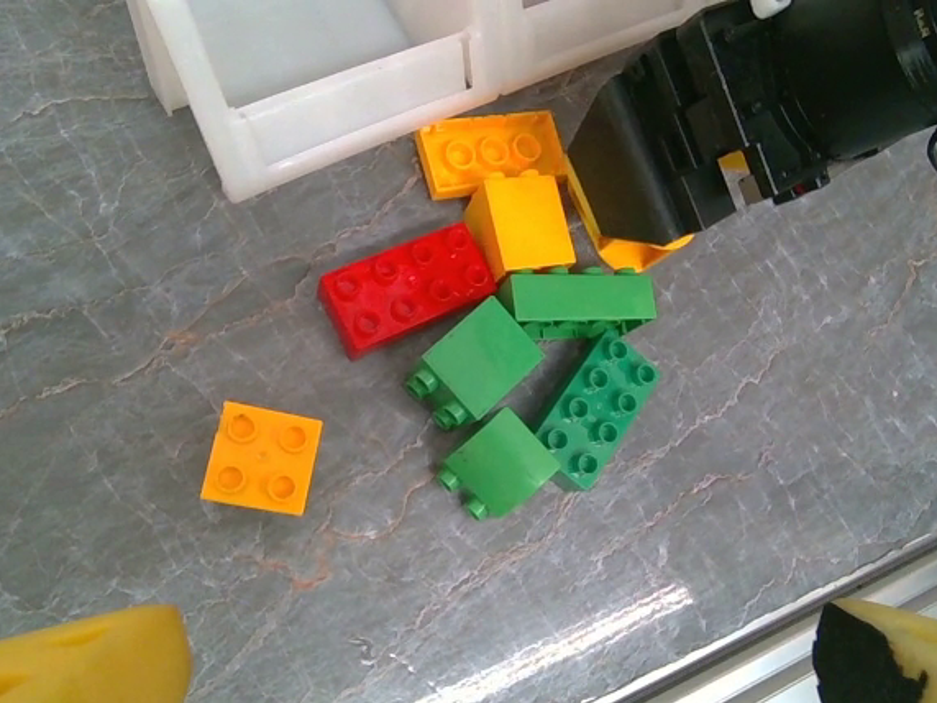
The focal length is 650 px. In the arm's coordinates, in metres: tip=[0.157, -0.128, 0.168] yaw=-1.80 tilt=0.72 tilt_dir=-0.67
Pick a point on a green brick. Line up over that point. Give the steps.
Green brick: pixel (460, 378)
Going straight down, the gripper lands at: (350, 562)
Offset right in the image ≈ 0.034 m
Offset up in the image ≈ 0.067 m
Image right, in the arm's axes = (cos(yaw), sin(yaw)) = (cos(-1.80), sin(-1.80)) = (-0.227, -0.974)
Image up, in the arm's axes = (-sin(yaw), cos(yaw)) = (0.974, -0.227)
Move = offset right * image right + offset up * image up = 0.034 * (-0.227, -0.974) + 0.067 * (0.974, -0.227) = (0.058, -0.048) m
New position = tip + move = (0.157, -0.128) + (0.058, -0.048) = (0.215, -0.176) m
Distance to move = sqrt(0.058^2 + (-0.048)^2) = 0.075 m
Already lined up (within 0.02 m)? 0.075 >= 0.02, so no
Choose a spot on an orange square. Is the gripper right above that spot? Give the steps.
Orange square: pixel (263, 452)
Going straight down, the gripper lands at: (350, 562)
Offset right in the image ≈ -0.033 m
Offset up in the image ≈ 0.037 m
Image right, in the arm's axes = (cos(yaw), sin(yaw)) = (cos(-1.80), sin(-1.80)) = (-0.227, -0.974)
Image up, in the arm's axes = (-sin(yaw), cos(yaw)) = (0.974, -0.227)
Move = offset right * image right + offset up * image up = -0.033 * (-0.227, -0.974) + 0.037 * (0.974, -0.227) = (0.044, 0.024) m
New position = tip + move = (0.157, -0.128) + (0.044, 0.024) = (0.201, -0.104) m
Distance to move = sqrt(0.044^2 + 0.024^2) = 0.050 m
Lined up (within 0.02 m)? 0.050 >= 0.02, so no
